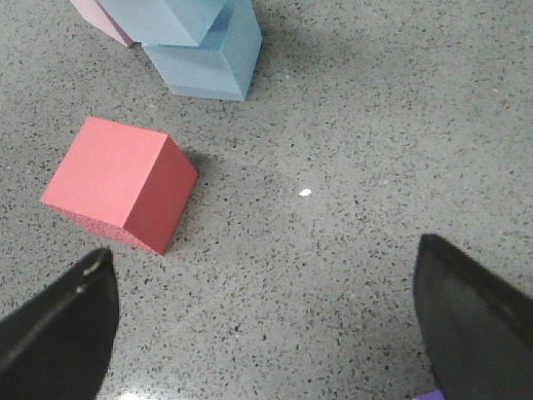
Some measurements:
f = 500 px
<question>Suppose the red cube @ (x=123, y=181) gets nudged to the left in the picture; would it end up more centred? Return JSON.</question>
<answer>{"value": "no"}</answer>
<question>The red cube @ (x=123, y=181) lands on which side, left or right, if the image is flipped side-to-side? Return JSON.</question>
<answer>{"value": "right"}</answer>
